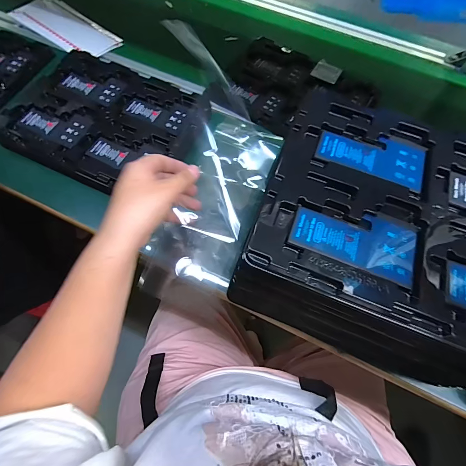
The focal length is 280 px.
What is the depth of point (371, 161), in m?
0.278
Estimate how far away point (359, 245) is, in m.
0.239
